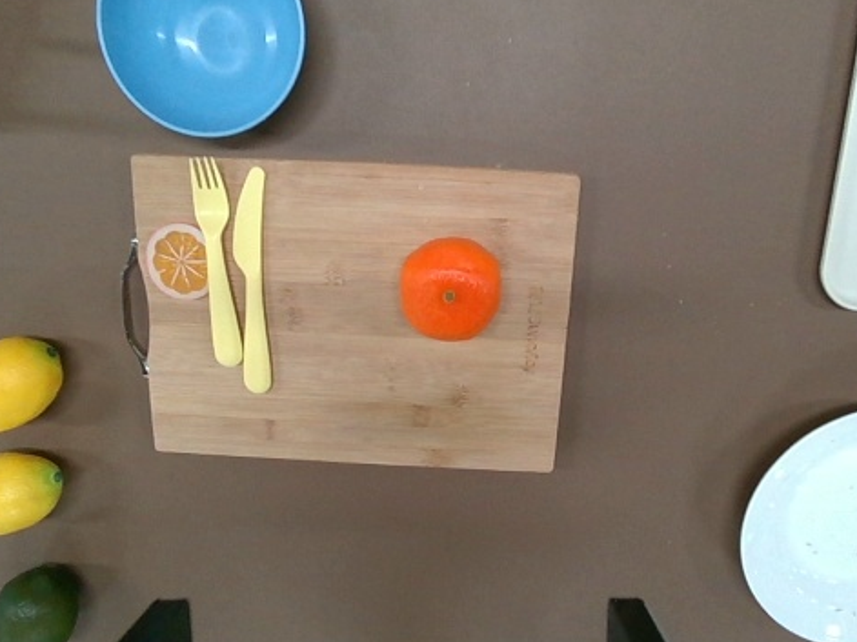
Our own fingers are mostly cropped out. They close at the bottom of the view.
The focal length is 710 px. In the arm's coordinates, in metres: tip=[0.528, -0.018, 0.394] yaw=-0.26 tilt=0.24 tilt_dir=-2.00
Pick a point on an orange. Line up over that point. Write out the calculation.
Orange: pixel (450, 286)
Where the gripper would land: (448, 287)
Gap right in the image: about 0.001 m
Gap up in the image: about 0.000 m
Image right, in the arm's axes = (cos(yaw), sin(yaw)) = (cos(-0.26), sin(-0.26)) = (0.966, -0.257)
Image up, in the arm's axes = (-sin(yaw), cos(yaw)) = (0.257, 0.966)
Move = gap right * image right + gap up * image up = 0.001 * (0.966, -0.257) + 0.000 * (0.257, 0.966) = (0.001, 0.000) m
Goal = tip + move = (0.528, -0.018) + (0.001, 0.000) = (0.529, -0.018) m
Length of the move = sqrt(0.001^2 + 0.000^2) = 0.001 m
Lined up before the move (within 0.02 m)? 0.001 < 0.02, so yes
